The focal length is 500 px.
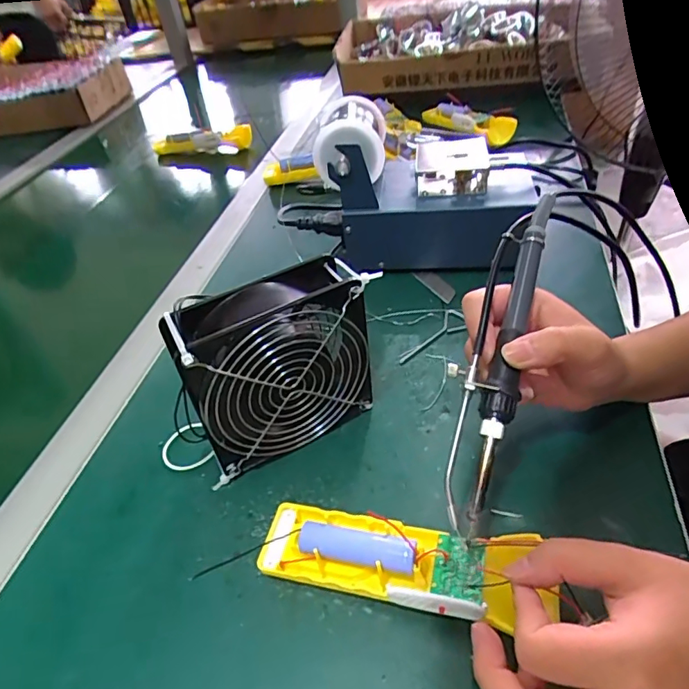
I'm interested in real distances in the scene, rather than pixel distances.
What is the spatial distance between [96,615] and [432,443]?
0.233 meters

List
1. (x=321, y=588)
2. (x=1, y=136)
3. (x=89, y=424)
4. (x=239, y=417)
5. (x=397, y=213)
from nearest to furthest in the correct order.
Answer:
1. (x=321, y=588)
2. (x=239, y=417)
3. (x=89, y=424)
4. (x=397, y=213)
5. (x=1, y=136)

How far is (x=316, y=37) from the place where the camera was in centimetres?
120.8

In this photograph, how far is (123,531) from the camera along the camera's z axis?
32.9 centimetres

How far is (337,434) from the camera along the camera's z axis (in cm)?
37.3

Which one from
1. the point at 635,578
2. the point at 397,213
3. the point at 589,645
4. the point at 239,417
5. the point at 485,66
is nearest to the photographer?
the point at 589,645

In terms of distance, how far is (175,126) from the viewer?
1.544 metres

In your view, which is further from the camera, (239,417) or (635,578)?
(239,417)

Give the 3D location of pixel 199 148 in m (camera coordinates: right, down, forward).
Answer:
(-0.231, -0.311, 0.796)

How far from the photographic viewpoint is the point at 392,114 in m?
0.719

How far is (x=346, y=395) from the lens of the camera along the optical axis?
35.6 centimetres

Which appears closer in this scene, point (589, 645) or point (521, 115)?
point (589, 645)

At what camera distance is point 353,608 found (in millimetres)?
281

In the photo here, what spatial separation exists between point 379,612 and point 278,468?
0.118 metres

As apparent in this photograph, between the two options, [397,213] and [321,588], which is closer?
[321,588]

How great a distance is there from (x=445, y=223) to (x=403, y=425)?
0.671 ft

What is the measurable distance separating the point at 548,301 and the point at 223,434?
0.218 meters

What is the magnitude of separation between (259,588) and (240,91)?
1.101 meters

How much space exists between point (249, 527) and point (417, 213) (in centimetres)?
30.2

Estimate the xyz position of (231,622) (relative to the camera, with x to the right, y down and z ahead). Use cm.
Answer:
(-6.4, 15.8, 28.5)

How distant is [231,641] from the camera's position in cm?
27.8

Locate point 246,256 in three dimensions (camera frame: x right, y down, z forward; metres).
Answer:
(-0.114, -0.103, 0.582)

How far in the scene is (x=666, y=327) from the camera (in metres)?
0.353
